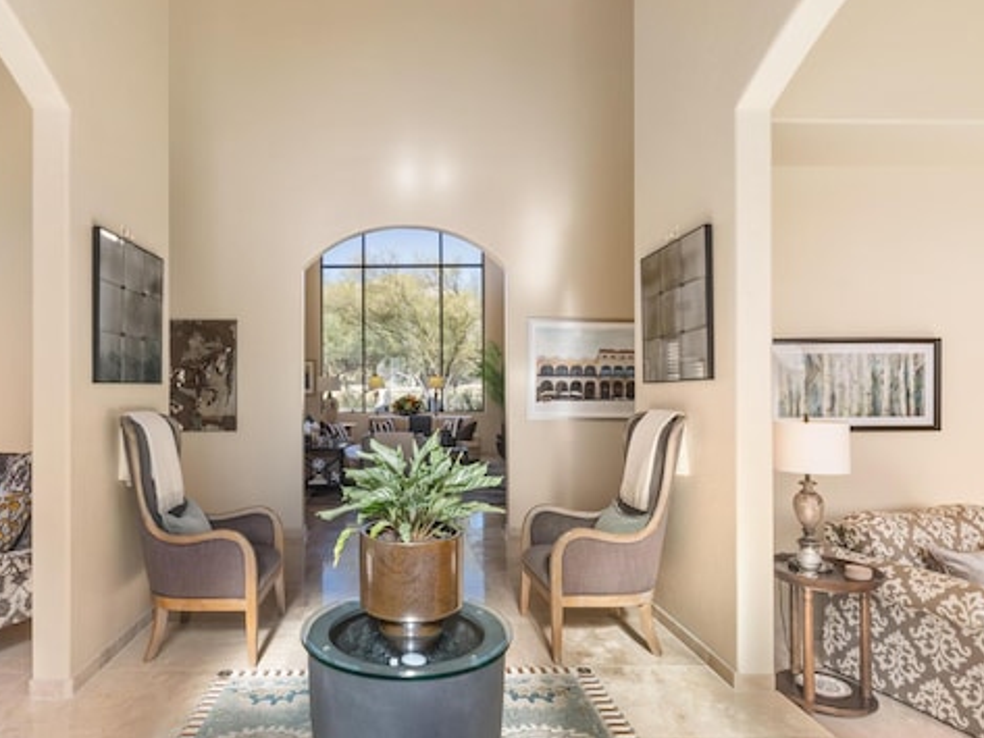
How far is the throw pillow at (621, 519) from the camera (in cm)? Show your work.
Opposite edges: (596, 519), (649, 519)
True size ~ 30.2 cm
Size in the image = 649 - 596 = 53 px
Focal length ~ 620 px
Distance = focal length * true size / size in the image = 620 * 30.2 / 53 = 353.3 cm
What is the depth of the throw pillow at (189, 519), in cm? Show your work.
Opposite edges: (161, 522), (210, 522)
True size ~ 27.1 cm
Size in the image = 210 - 161 = 49 px
Distance = focal length * true size / size in the image = 620 * 27.1 / 49 = 342.9 cm
